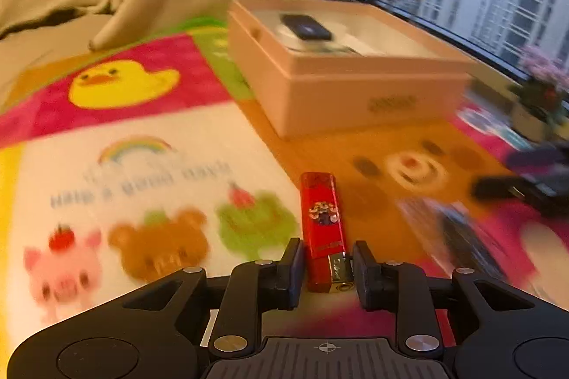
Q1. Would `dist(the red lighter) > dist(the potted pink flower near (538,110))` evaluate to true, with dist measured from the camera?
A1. No

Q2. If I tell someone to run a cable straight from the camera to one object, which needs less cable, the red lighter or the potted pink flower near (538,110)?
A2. The red lighter

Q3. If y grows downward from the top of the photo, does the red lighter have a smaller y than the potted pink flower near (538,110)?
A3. No

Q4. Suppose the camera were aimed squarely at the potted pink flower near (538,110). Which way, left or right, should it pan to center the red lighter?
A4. Left

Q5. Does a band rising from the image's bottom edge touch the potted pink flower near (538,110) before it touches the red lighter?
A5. No

